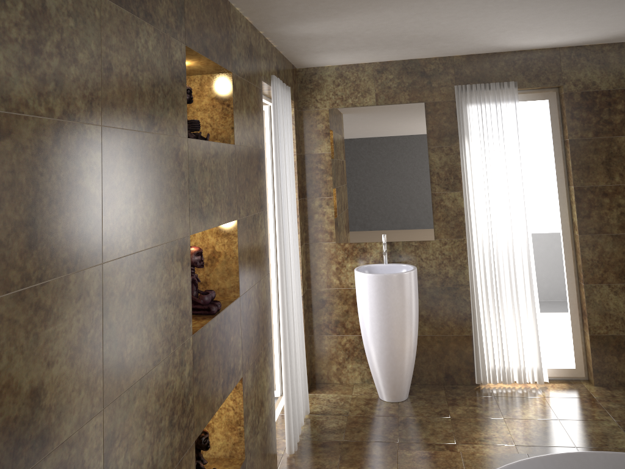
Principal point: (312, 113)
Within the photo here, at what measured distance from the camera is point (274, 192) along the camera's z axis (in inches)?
162

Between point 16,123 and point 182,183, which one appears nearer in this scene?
point 16,123

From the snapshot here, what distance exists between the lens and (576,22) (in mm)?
3380

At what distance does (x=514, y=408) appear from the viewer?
3520 millimetres

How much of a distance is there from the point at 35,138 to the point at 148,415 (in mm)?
931

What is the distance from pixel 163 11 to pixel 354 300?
3.05 meters

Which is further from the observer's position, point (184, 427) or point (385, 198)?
point (385, 198)

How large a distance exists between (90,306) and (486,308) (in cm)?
336

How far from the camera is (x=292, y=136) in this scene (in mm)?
3769

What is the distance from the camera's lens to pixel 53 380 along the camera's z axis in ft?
3.76

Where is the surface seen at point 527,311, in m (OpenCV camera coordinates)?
(1.58, 1.46, 3.89)

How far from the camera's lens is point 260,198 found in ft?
9.75

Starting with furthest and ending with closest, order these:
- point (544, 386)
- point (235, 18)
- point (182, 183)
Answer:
point (544, 386), point (235, 18), point (182, 183)

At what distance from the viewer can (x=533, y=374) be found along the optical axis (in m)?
3.84

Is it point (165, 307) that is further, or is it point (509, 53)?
point (509, 53)

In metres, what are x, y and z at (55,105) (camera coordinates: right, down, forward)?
(-0.59, -0.02, 1.22)

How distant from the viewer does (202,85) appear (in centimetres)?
261

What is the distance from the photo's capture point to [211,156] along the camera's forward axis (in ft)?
7.29

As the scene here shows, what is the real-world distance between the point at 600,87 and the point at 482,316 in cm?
195

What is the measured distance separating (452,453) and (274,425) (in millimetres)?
965

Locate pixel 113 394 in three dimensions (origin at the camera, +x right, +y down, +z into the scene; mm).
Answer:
(-519, 733, 1373)

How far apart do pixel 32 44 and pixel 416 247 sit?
137 inches

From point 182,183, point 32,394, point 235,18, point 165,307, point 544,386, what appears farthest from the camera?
point 544,386
